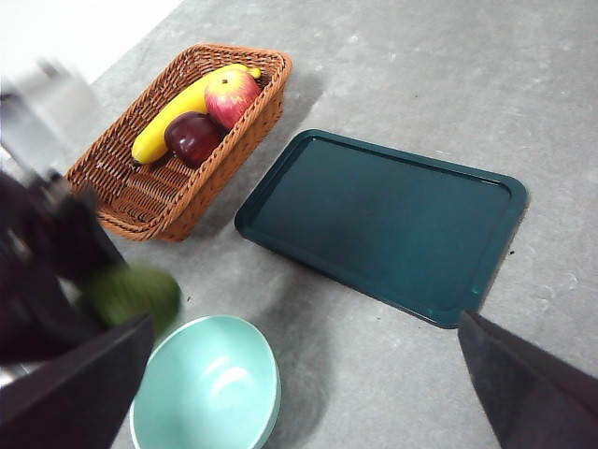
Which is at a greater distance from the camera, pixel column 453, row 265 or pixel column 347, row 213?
pixel column 347, row 213
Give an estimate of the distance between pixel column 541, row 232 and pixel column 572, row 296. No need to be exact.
0.06 m
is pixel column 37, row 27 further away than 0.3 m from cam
yes
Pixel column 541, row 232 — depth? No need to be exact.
0.37 m
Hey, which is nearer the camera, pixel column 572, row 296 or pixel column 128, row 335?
pixel column 128, row 335
